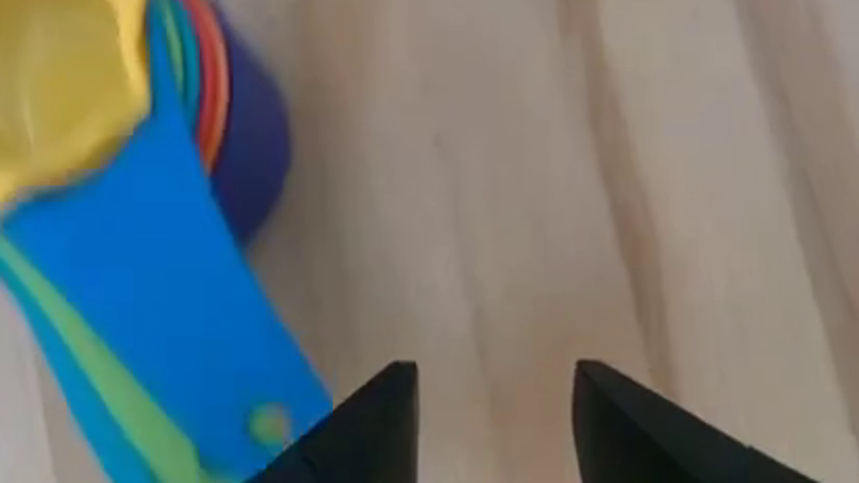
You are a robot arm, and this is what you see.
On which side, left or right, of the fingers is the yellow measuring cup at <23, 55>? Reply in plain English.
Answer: Relative to the end effector, the yellow measuring cup at <23, 55> falls on the left.
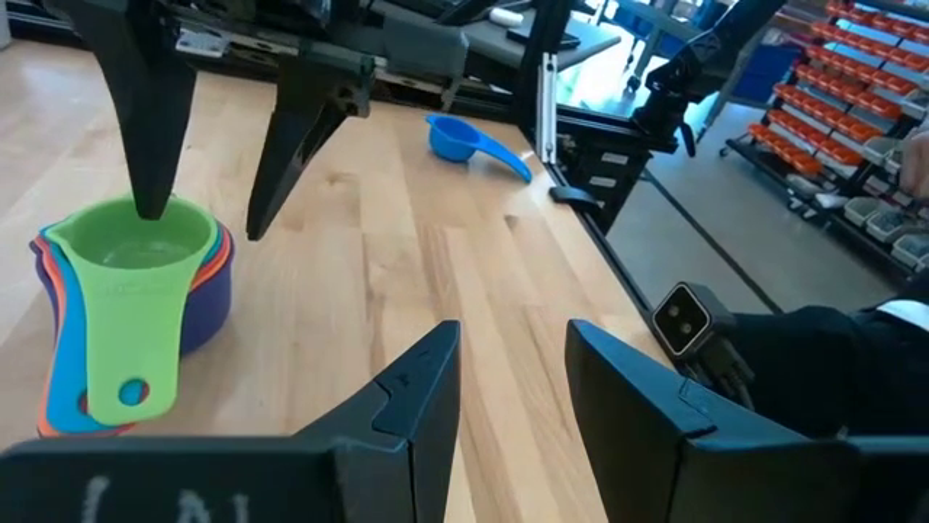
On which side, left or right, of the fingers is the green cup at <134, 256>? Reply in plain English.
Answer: Relative to the end effector, the green cup at <134, 256> falls on the left.
